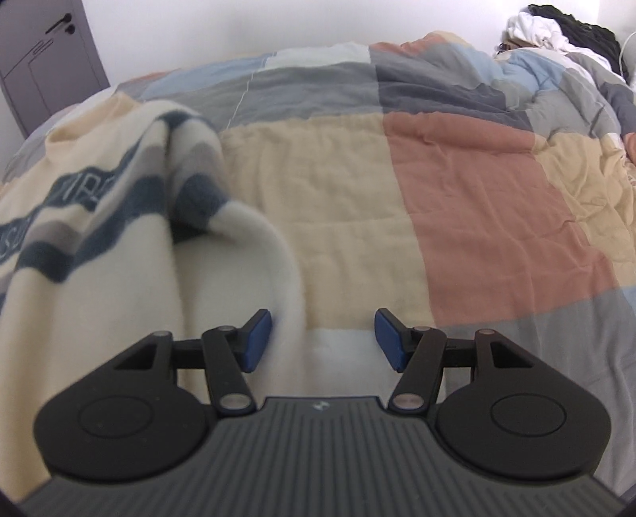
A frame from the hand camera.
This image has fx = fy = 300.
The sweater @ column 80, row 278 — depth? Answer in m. about 0.165 m
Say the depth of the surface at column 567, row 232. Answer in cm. about 18.7 cm
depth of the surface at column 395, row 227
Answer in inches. about 8.1 in
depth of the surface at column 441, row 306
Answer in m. about 0.165 m
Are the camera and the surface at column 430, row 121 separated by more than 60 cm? nope
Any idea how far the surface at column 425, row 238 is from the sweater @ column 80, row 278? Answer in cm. about 25.6 cm
